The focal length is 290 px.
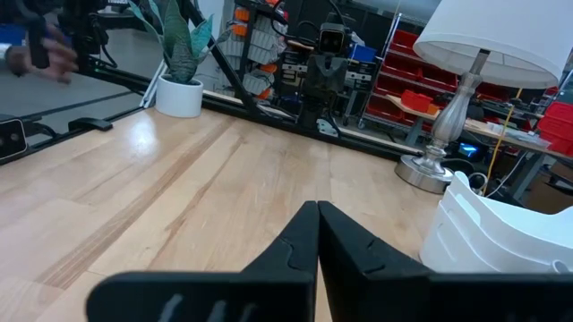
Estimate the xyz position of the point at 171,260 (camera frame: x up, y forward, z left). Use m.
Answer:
(-0.095, 0.280, 0.111)

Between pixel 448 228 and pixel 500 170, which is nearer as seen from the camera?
pixel 448 228

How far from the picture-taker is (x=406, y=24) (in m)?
3.547

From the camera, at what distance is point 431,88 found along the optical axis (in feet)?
11.410

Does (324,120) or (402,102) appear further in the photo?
(402,102)

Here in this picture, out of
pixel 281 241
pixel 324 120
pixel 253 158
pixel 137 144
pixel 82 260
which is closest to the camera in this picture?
pixel 281 241

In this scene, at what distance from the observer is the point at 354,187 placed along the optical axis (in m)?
0.535

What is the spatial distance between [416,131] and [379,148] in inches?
81.28

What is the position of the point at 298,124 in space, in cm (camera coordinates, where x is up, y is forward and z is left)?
(9.5, 73.7, -3.0)

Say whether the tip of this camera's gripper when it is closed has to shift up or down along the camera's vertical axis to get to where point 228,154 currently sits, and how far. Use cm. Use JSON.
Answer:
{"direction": "up", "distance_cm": 3.3}

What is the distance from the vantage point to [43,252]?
0.253 meters

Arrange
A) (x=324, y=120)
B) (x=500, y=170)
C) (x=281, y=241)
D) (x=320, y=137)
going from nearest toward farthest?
(x=281, y=241) < (x=320, y=137) < (x=324, y=120) < (x=500, y=170)

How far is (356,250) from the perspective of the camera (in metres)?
0.068

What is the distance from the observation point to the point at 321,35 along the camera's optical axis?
1.789 ft

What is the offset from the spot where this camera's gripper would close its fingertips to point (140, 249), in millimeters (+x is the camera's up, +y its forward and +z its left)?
(-66, 173, 153)

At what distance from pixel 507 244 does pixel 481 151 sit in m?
3.511

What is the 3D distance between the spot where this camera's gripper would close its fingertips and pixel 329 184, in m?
0.413

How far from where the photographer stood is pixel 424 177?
60.2 centimetres

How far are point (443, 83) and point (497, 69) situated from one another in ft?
10.888

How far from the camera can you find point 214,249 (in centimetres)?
30.9

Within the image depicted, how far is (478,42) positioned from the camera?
1.578 ft

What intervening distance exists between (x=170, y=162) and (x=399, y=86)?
3695 millimetres

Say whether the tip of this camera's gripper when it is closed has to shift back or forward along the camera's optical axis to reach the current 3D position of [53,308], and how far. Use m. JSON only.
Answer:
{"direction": "forward", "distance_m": 0.105}

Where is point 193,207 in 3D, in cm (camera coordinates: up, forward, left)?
(-5.7, 36.3, 11.6)

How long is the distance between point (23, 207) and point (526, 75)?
0.758 meters

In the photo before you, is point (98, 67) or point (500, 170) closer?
point (98, 67)

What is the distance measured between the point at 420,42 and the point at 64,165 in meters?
0.637
